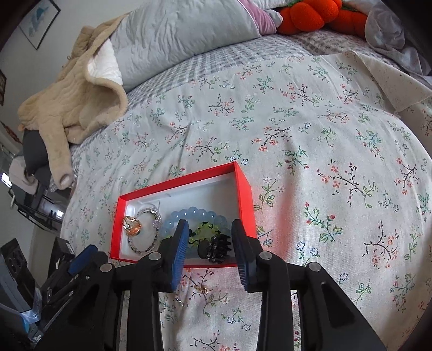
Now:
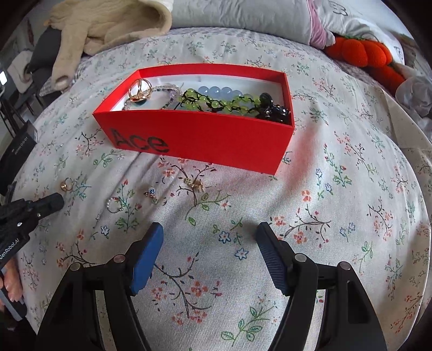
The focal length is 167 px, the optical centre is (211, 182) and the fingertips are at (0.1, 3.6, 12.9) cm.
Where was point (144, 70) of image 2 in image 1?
[126, 195]
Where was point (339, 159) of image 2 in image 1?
[326, 209]
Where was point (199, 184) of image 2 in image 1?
[205, 289]
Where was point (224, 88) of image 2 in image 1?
[190, 208]
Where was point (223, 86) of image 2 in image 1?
[189, 206]
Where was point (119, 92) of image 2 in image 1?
[118, 226]
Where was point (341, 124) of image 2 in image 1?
[324, 151]
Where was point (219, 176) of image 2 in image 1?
[217, 278]
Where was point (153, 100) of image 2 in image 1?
[144, 226]
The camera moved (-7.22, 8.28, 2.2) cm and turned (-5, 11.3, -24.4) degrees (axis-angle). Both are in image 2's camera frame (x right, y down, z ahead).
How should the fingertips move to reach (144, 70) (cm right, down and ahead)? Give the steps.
Same point in image 1: (126, 195)
Lens distortion: too large to triangulate
Estimated depth ≈ 16.2 cm
Right of the camera ≈ -8.3 cm
Down from the camera ≈ -14.0 cm
From the fingertips = (right, down, depth) - fingertips = (-8.3, -14.0, 16.2) - (0.1, 3.6, 12.9) = (-8.4, -17.6, 3.3) cm
Is that point where the fingertips would close? no
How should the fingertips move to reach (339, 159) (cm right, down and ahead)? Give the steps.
Same point in image 1: (326, 209)
Lens distortion: too large to triangulate
Estimated depth ≈ 14.5 cm
Right of the camera ≈ 14.5 cm
Down from the camera ≈ -2.6 cm
From the fingertips = (right, down, depth) - fingertips = (14.5, -2.6, 14.5) - (0.1, 3.6, 12.9) = (14.4, -6.2, 1.6) cm
Is that point where the fingertips would close? no
